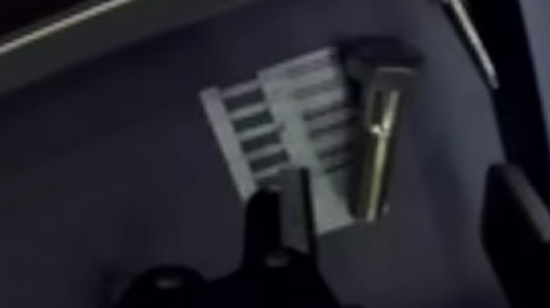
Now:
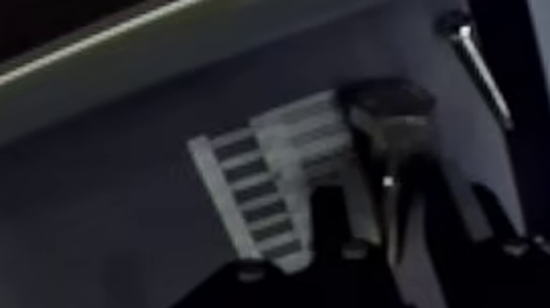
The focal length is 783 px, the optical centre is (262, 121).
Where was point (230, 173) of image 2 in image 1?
[238, 123]
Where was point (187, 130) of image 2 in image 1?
[197, 81]
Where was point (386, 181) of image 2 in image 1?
[375, 129]
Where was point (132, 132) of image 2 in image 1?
[149, 83]
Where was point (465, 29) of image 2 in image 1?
out of view
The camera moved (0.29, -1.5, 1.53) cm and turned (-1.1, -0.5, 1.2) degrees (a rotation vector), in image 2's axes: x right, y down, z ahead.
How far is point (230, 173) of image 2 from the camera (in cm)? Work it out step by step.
Same point in image 1: (238, 123)
Lens distortion: small
With the camera's turn undone = (238, 123) rotated by (1.1, 0.5, -1.2) degrees = (245, 108)
Parallax in y = 108 − 173 = -65 px
Pixels from centre = 108 − 121 = -13 px
Depth = (focal length × move down − pixels from centre × move ahead) / parallax = (783 × (-1.5) − (-13) × 1.53) / (-65) = (-1174.5 − (-19.89)) / (-65) = -1154.61 / (-65) = 17.8 cm
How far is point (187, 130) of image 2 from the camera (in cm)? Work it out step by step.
Same point in image 1: (197, 81)
Lens distortion: small
With the camera's turn undone = (197, 81) rotated by (1.1, 0.5, -1.2) degrees = (203, 67)
Parallax in y = 67 − 130 = -63 px
Pixels from centre = 67 − 121 = -54 px
Depth = (focal length × move down − pixels from centre × move ahead) / parallax = (783 × (-1.5) − (-54) × 1.53) / (-63) = (-1174.5 − (-82.62)) / (-63) = -1091.88 / (-63) = 17.3 cm
